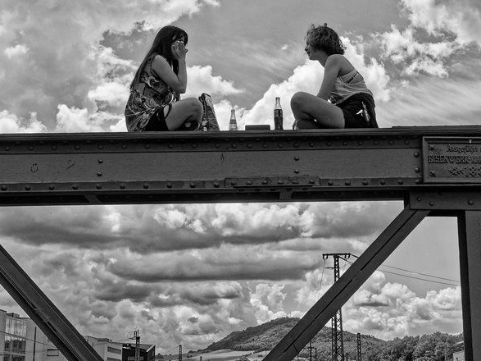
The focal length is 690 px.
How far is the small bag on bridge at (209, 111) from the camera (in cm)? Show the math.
Edge pixels: (208, 93), (208, 131)
Actual size ~ 26.4 cm
Apparent size = 131 - 93 = 38 px
Distance = focal length * actual size / apparent size = 690 * 26.4 / 38 = 479.4 cm
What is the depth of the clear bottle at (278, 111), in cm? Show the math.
Edge pixels: (277, 96), (278, 130)
Actual size ~ 23.1 cm
Apparent size = sqrt((278 - 277)**2 + (130 - 96)**2) = 34 px
Distance = focal length * actual size / apparent size = 690 * 23.1 / 34 = 468.8 cm
